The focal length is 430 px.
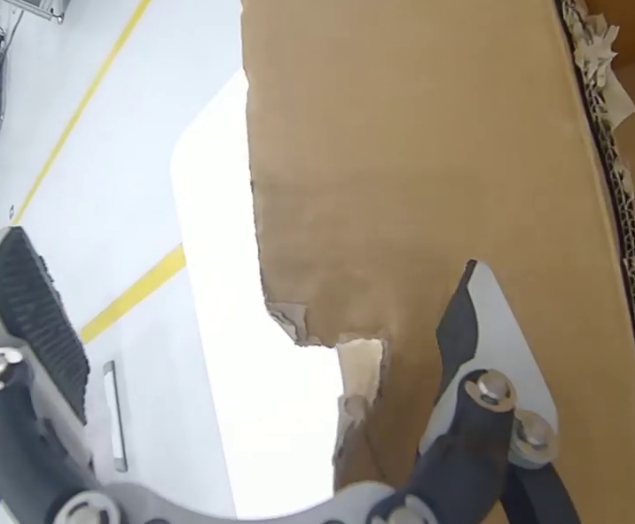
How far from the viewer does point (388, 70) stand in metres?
0.157

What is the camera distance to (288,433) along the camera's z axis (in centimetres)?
44.1

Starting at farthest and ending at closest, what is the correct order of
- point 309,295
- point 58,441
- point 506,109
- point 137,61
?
1. point 137,61
2. point 506,109
3. point 309,295
4. point 58,441

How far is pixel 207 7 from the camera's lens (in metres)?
1.641

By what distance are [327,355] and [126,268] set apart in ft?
5.491

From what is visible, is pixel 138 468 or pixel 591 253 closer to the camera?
pixel 591 253

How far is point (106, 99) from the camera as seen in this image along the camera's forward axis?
7.097 feet

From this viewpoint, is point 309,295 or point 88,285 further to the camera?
point 88,285

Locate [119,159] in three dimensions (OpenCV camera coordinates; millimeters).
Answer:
(-1000, -523, 2008)

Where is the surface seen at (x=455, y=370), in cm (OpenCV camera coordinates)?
(3.1, 2.4, 10.2)

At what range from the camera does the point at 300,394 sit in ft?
1.434

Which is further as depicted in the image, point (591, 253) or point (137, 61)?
point (137, 61)

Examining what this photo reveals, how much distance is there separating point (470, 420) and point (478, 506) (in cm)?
1.6

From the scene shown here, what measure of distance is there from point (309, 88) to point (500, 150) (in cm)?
7.1

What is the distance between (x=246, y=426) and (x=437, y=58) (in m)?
0.429

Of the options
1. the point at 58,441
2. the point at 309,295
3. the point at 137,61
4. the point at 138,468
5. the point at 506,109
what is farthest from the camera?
the point at 137,61

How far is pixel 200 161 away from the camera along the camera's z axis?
575 mm

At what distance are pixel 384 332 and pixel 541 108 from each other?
0.330 ft

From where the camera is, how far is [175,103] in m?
1.727

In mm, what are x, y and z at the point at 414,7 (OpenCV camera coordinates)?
(37, -97, 163)

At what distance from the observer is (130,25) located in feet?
6.792

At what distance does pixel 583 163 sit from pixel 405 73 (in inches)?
2.76

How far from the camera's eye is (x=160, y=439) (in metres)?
1.560
